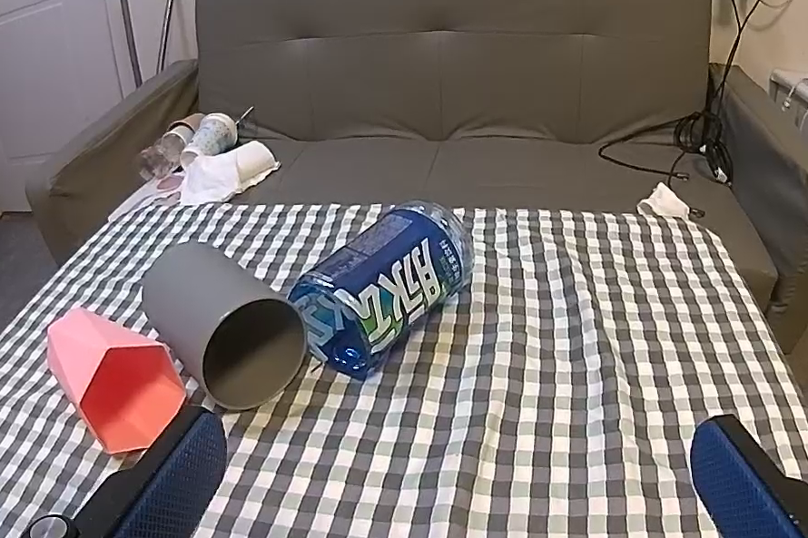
- If you're looking at the blue labelled bottle at (362, 299) in the image and want to look at the grey round cup next, which way do you shift your gaze, right or left?
= left
- If this photo were mirrored side-to-side, on which side of centre would the grey round cup be: left or right?
= right
